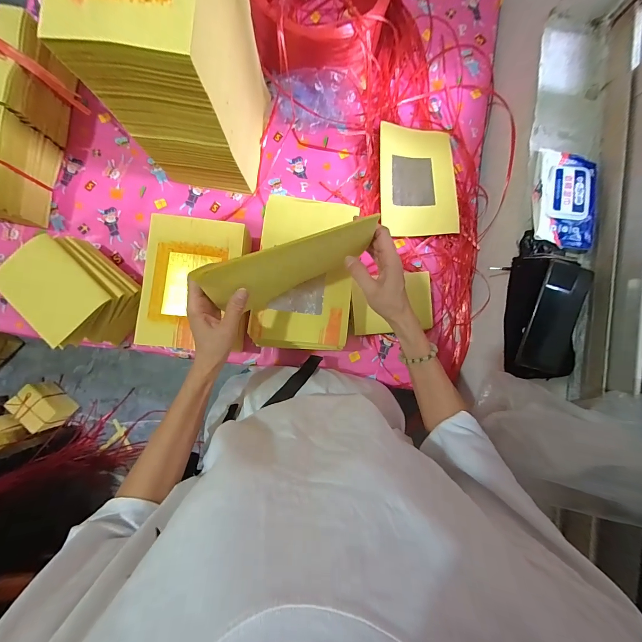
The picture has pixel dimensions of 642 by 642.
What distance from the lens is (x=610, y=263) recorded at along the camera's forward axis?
45.4 cm

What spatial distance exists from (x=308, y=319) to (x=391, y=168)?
376 millimetres

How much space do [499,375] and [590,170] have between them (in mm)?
380

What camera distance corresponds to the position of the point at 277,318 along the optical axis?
0.488m

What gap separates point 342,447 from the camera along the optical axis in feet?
0.925

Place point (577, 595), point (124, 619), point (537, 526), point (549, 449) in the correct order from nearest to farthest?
1. point (124, 619)
2. point (577, 595)
3. point (537, 526)
4. point (549, 449)

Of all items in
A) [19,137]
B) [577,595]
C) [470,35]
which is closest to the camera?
[577,595]

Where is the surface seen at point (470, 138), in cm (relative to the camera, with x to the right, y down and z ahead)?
(32.7, -39.8, 66.0)

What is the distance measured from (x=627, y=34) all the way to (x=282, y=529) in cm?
85.1

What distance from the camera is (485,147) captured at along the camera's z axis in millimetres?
691

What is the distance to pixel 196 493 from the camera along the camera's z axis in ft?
0.778

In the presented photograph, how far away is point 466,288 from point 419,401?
0.991 feet

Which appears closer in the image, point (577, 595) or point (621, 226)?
point (577, 595)

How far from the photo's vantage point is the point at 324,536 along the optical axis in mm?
189

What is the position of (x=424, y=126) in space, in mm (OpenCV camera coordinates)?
(227, -425, 660)

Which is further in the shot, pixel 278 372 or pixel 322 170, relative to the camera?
pixel 322 170

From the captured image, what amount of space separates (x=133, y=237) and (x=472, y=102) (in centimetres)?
78.3

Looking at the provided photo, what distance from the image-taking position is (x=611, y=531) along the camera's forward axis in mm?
413

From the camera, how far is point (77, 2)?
314 mm

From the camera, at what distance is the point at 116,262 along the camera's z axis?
0.601 metres

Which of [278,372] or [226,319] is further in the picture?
[278,372]

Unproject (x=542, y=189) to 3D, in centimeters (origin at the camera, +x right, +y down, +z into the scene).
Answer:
(36.3, -21.6, 49.6)

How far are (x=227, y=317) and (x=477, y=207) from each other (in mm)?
580
